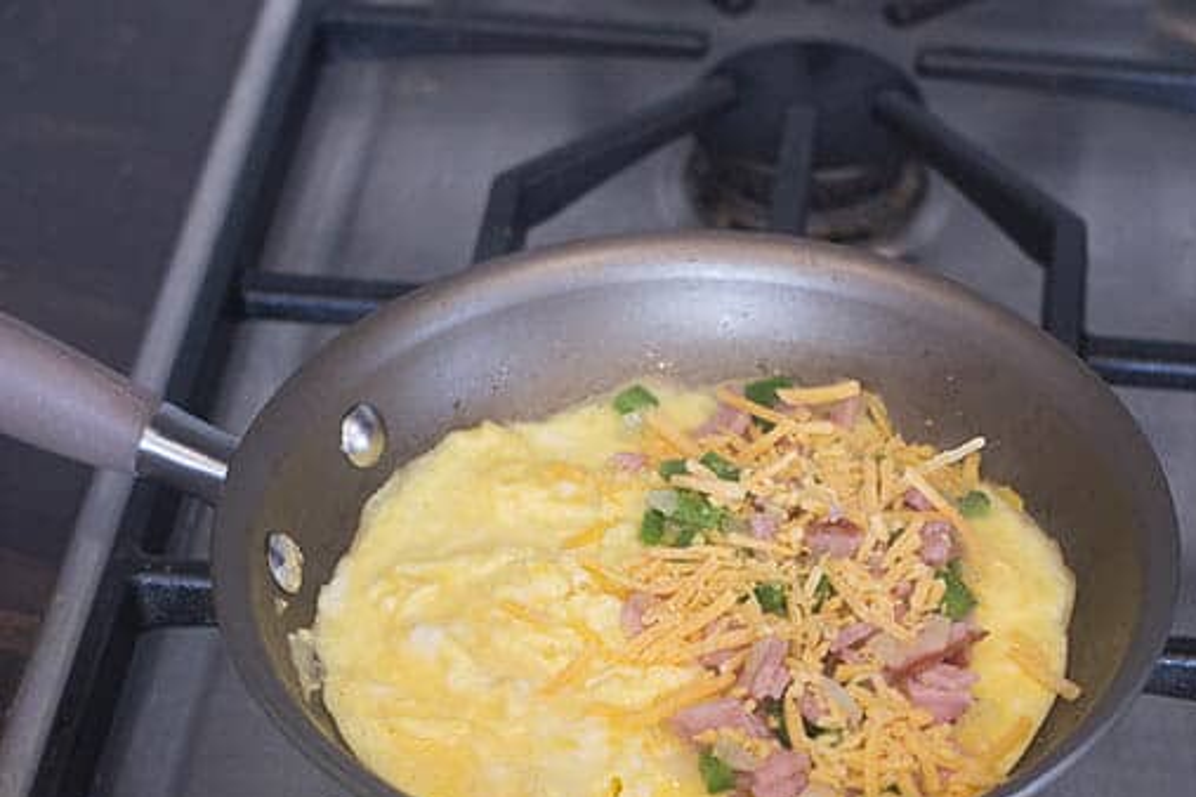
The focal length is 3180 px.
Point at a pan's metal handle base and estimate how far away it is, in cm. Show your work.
Pixel: (185, 453)
Edge pixels: (145, 430), (227, 477)
Size in the image = √((227 − 145)² + (477 − 430)²) = 95 px
True size ≈ 2.1 cm
Depth = focal length × true size ÷ size in the image = 3180 × 2.1 ÷ 95 = 70.3 cm
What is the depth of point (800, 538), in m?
0.731
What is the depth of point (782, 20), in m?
0.936
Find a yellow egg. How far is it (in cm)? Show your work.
Pixel: (546, 637)
Edge pixels: (312, 630), (1062, 644)
Size in the image = √((1062 − 312)² + (644 − 630)²) = 750 px
True size ≈ 16.9 cm
Depth = focal length × true size ÷ size in the image = 3180 × 16.9 ÷ 750 = 71.7 cm
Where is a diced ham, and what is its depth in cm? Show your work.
Pixel: (932, 647)
Edge pixels: (885, 668), (982, 630)
Size in the image = √((982 − 885)² + (668 − 630)²) = 104 px
True size ≈ 2.3 cm
Depth = focal length × true size ÷ size in the image = 3180 × 2.3 ÷ 104 = 70.3 cm
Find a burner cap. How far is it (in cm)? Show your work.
Pixel: (840, 142)
Edge pixels: (704, 126), (923, 170)
Size in the image = √((923 − 704)² + (170 − 126)²) = 223 px
True size ≈ 6.2 cm
Depth = focal length × true size ÷ size in the image = 3180 × 6.2 ÷ 223 = 88.4 cm
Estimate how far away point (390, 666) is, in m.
0.715
